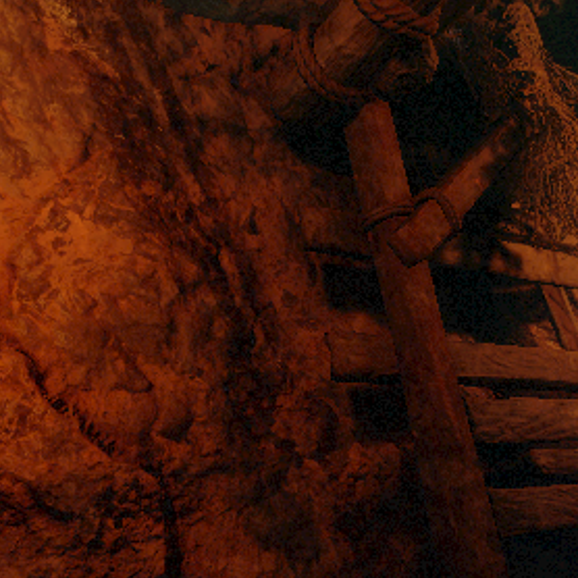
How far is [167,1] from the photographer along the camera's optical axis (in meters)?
4.10

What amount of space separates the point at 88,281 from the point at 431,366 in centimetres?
171

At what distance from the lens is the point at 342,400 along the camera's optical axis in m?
3.72

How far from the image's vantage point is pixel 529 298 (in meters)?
5.14

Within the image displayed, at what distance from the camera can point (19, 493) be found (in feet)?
8.17

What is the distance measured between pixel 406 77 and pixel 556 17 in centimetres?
173

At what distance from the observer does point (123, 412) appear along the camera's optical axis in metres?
2.86

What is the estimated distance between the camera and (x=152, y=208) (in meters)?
3.57

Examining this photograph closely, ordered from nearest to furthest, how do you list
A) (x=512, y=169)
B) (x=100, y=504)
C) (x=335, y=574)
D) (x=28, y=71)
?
1. (x=100, y=504)
2. (x=335, y=574)
3. (x=28, y=71)
4. (x=512, y=169)

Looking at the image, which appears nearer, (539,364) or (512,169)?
(539,364)

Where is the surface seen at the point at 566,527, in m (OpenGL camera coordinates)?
(1.45, -1.31, -3.82)

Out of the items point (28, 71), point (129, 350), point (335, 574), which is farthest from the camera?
point (28, 71)

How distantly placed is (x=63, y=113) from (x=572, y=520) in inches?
139

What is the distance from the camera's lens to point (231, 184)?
3980 mm

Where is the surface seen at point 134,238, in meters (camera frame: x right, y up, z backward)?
(-0.81, 0.25, -3.36)

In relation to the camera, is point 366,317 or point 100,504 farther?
point 366,317

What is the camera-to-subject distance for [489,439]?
373 centimetres

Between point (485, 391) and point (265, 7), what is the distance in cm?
280

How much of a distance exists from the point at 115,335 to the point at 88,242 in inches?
20.0

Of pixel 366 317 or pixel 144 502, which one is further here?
pixel 366 317

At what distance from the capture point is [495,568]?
10.1 ft

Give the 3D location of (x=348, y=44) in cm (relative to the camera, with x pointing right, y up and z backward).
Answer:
(25, 119, -362)

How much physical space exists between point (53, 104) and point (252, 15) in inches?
59.8
